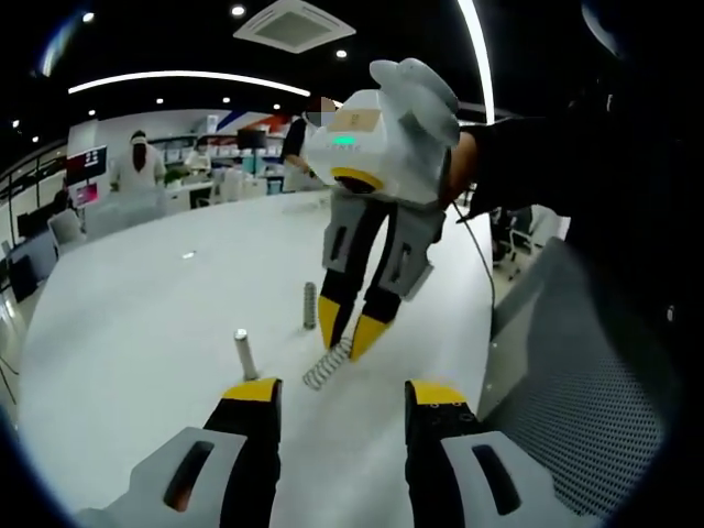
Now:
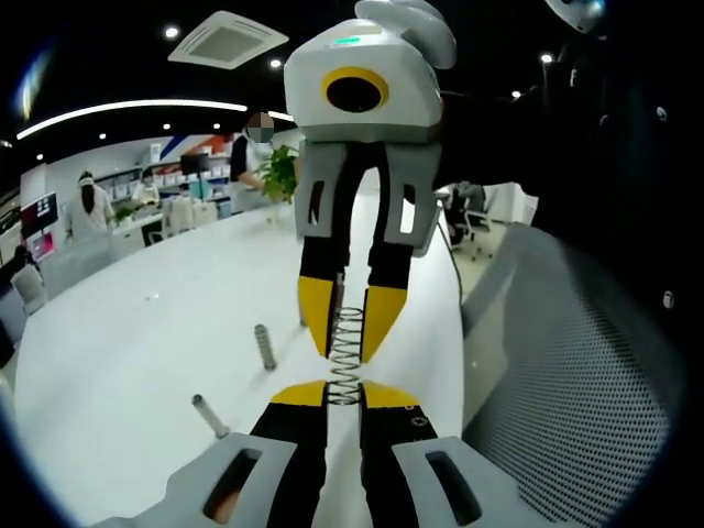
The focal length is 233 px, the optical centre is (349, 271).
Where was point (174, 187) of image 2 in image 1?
[227, 159]
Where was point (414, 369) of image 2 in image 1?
[442, 353]
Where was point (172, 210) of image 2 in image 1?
[223, 180]
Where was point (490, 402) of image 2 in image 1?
[510, 398]
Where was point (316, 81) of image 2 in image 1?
moved
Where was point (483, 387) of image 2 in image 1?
[504, 385]
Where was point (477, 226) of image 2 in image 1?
[520, 246]
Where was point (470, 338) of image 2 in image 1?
[494, 343]
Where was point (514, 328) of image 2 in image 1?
[539, 334]
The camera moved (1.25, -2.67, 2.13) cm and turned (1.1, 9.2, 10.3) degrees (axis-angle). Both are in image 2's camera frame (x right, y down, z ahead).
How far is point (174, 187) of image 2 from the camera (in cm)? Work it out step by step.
In image 1: (227, 159)
Lens distortion: too large to triangulate
Depth ≈ 318.2 cm
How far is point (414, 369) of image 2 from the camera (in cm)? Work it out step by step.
In image 1: (442, 353)
Lens distortion: too large to triangulate
Depth ≈ 24.1 cm
